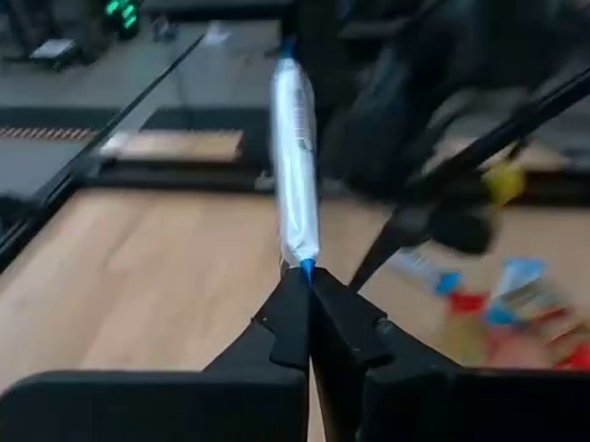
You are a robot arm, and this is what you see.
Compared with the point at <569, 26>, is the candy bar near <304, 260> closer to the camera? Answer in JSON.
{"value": true}

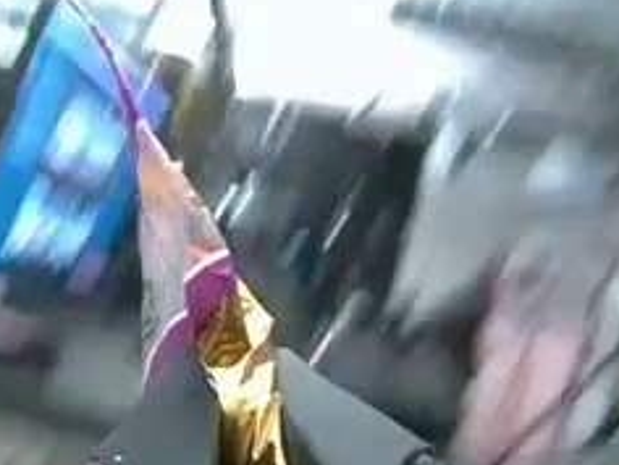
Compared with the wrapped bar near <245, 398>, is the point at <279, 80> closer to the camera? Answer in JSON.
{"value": false}

